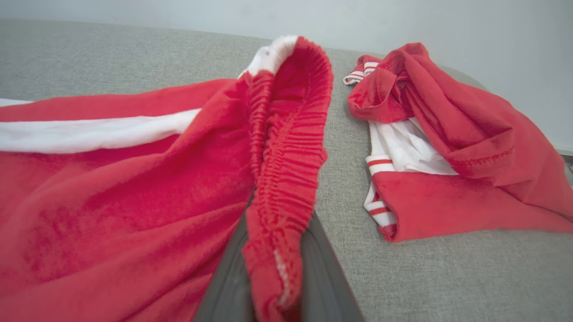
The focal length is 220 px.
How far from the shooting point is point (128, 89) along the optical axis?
6.82 inches

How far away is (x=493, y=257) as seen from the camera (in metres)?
0.140

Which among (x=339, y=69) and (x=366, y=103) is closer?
(x=366, y=103)

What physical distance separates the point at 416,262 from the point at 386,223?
0.096 ft

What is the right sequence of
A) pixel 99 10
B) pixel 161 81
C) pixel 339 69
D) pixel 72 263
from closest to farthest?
1. pixel 72 263
2. pixel 161 81
3. pixel 339 69
4. pixel 99 10

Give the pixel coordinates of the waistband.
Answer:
(286,161)

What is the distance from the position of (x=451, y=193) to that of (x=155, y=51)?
0.280m

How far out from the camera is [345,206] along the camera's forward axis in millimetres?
143

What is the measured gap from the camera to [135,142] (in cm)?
11.6

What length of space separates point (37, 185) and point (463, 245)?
255 mm

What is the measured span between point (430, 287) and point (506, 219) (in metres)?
0.082

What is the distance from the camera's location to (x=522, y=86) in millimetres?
485

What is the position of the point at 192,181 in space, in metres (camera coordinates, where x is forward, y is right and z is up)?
(0.113, -0.047, -0.012)

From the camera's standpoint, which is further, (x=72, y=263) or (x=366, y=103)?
(x=366, y=103)

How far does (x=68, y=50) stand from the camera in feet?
0.645

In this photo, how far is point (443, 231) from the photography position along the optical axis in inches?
5.30

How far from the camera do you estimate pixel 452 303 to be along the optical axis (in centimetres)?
12.1

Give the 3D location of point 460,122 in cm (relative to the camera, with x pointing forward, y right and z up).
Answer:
(13.9, 11.4, 2.4)
